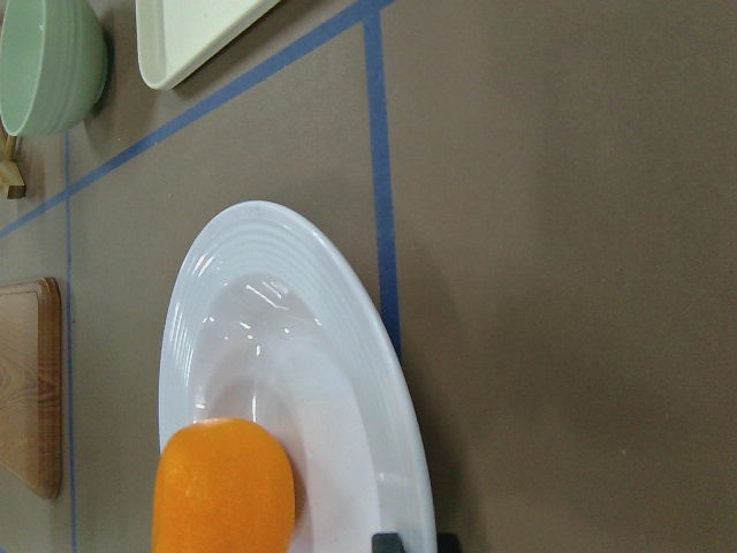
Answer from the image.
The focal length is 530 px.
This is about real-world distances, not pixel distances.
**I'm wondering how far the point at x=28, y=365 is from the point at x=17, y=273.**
Approximately 5.6 in.

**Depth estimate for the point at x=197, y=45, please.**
13.1 in.

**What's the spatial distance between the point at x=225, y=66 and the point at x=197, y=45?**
About 1.3 in apart.

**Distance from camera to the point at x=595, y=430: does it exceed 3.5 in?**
Yes

